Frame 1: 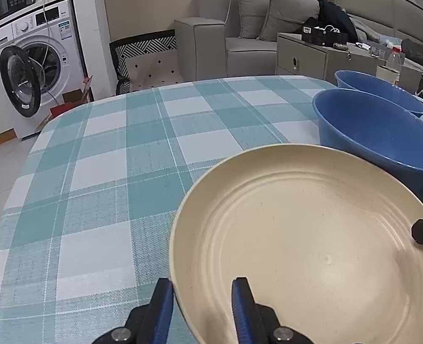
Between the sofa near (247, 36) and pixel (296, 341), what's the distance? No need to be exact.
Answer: The distance of the sofa near (247, 36) from pixel (296, 341) is about 205 centimeters.
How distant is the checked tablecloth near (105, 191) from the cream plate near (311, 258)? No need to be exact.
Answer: Going straight from the cream plate near (311, 258) to the checked tablecloth near (105, 191) covers 23 centimeters.
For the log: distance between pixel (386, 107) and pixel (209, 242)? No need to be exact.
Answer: Straight-line distance, pixel (386, 107) to pixel (209, 242): 30 centimeters.
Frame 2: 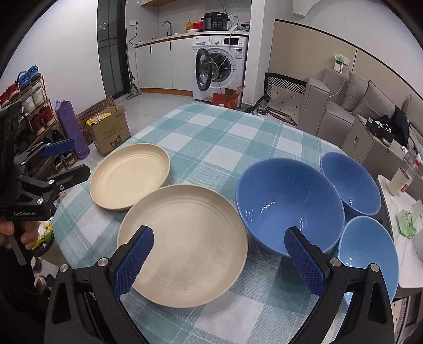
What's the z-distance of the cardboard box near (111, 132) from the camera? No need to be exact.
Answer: The distance from the camera to the cardboard box near (111, 132) is 103 centimeters.
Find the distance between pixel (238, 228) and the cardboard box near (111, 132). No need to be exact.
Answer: In the real scene, pixel (238, 228) and the cardboard box near (111, 132) are separated by 128 centimeters, point to point.
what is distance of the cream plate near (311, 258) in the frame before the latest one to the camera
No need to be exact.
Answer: Measured from the camera, the cream plate near (311, 258) in the frame before the latest one is 16 centimeters away.
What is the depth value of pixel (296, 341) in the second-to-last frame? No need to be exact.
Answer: The depth of pixel (296, 341) in the second-to-last frame is 7 centimeters.
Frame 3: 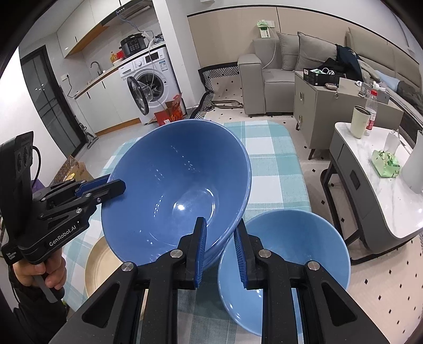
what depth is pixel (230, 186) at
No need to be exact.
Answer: Looking through the camera, pixel (230, 186) is about 17 centimeters away.
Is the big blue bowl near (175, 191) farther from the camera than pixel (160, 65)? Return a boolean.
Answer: false
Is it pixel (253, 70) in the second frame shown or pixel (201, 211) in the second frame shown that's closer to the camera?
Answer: Between pixel (201, 211) in the second frame shown and pixel (253, 70) in the second frame shown, the nearer to the camera turns out to be pixel (201, 211) in the second frame shown.
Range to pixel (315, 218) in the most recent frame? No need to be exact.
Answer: The photo places pixel (315, 218) in the most recent frame at a depth of 19 centimeters.
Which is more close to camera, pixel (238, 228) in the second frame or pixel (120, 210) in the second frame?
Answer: Comparing pixel (238, 228) in the second frame with pixel (120, 210) in the second frame, the nearer to the camera is pixel (238, 228) in the second frame.
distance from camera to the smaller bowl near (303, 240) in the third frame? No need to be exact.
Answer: Along the camera's viewing axis, the smaller bowl near (303, 240) in the third frame is 21 centimeters out.
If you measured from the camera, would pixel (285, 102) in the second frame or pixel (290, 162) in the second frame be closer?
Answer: Of pixel (290, 162) in the second frame and pixel (285, 102) in the second frame, the one nearer the lens is pixel (290, 162) in the second frame.
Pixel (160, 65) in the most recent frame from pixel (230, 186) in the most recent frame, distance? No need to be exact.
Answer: The segment joining pixel (160, 65) in the most recent frame and pixel (230, 186) in the most recent frame has a length of 167 centimeters.
